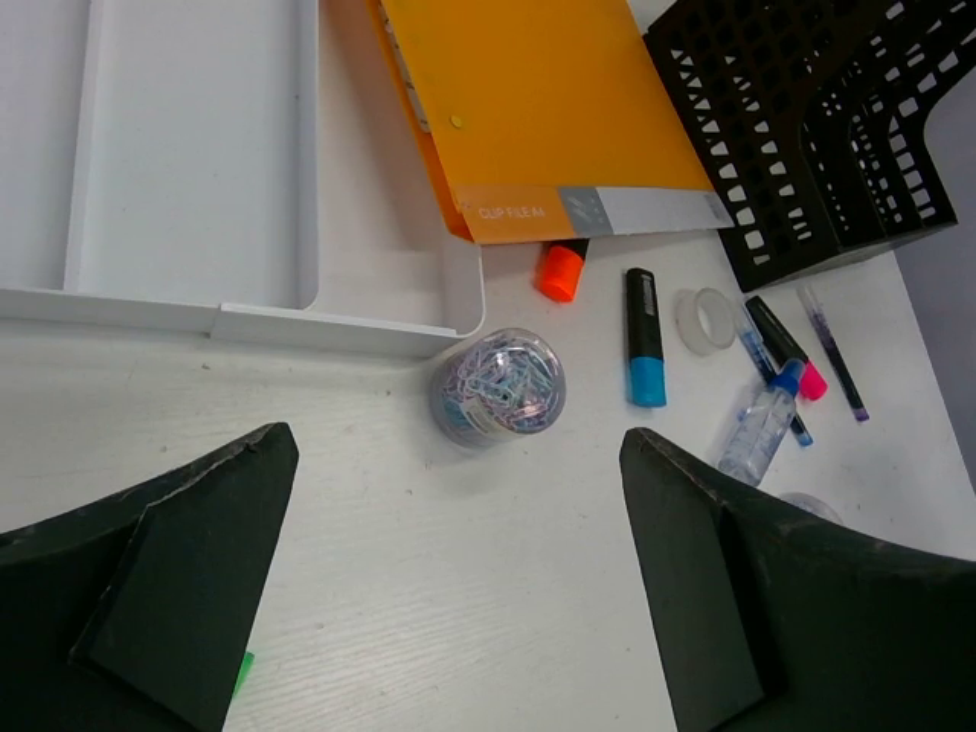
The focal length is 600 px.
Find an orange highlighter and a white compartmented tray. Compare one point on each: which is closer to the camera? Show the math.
Orange highlighter: pixel (561, 270), depth ≈ 40.4 cm
White compartmented tray: pixel (199, 153), depth ≈ 30.9 cm
Compare the depths: 30.9 < 40.4
Answer: white compartmented tray
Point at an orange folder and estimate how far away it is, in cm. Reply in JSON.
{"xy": [534, 107], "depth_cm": 38.5}
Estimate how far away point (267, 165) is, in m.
0.326
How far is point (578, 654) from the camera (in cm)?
35.4
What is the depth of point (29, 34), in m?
0.281
